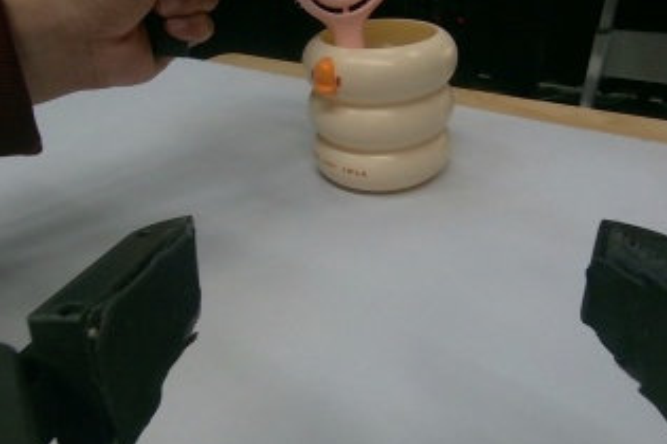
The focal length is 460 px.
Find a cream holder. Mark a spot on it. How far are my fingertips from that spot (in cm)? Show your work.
Where the fingertips would meet: pixel (381, 243), depth ≈ 11.2 cm
Cream holder: pixel (380, 104), depth ≈ 28.8 cm
Ahead = object depth - fingertip depth = 28.8 - 11.2 = 17.6 cm
Right of the fingertips ≈ 1.3 cm
Down from the fingertips ≈ -7.7 cm
Straight-line distance = sqrt(ahead^2 + right^2 + down^2) = sqrt(17.6^2 + 1.3^2 + (-7.7)^2) = 19.3 cm
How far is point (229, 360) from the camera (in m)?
0.217
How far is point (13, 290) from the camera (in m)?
0.268
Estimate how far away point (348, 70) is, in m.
0.274
